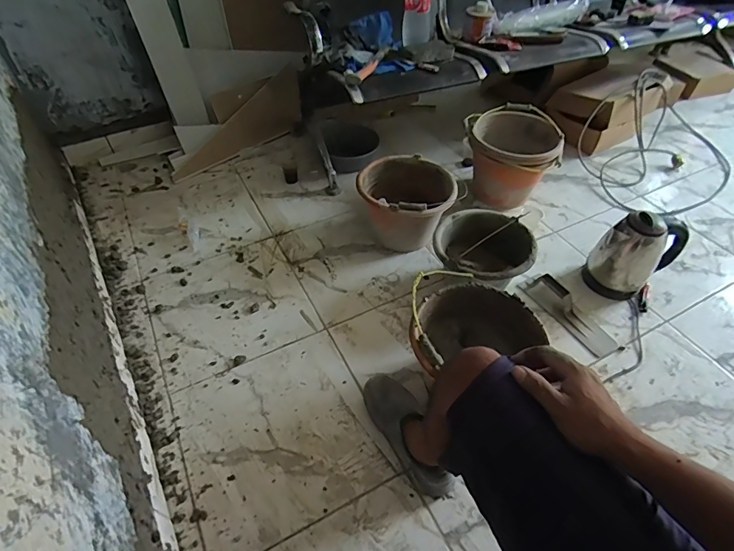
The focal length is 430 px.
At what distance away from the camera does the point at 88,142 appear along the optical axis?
1650 mm

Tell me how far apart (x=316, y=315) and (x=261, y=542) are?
534mm

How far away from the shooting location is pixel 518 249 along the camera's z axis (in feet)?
3.668

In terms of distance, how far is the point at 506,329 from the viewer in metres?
0.949

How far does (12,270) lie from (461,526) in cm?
86.8

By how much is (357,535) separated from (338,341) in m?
0.435

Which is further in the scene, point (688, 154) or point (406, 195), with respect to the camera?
point (688, 154)

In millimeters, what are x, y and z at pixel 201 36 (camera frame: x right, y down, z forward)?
(-632, -915, 1633)

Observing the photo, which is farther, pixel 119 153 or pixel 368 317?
pixel 119 153

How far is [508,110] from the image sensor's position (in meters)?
1.451

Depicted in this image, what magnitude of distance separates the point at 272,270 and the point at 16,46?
3.745 ft

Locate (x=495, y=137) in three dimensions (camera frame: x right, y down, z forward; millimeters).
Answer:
(439, -472, 1453)

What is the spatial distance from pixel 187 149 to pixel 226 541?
4.433ft

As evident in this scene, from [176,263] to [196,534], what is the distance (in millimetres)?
759

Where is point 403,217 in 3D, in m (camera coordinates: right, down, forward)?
(0.099, -0.157, 1.157)

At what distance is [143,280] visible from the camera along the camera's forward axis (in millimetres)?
1246

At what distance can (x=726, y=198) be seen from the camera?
5.091 ft

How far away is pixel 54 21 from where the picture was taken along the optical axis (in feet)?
4.617

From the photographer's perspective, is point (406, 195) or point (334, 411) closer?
point (334, 411)

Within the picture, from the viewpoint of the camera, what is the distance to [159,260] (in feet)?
4.245

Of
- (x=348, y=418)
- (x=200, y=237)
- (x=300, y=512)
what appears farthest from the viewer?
(x=200, y=237)

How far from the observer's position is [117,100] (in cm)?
162.1

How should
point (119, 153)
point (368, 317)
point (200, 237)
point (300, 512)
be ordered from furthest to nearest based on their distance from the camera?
point (119, 153), point (200, 237), point (368, 317), point (300, 512)
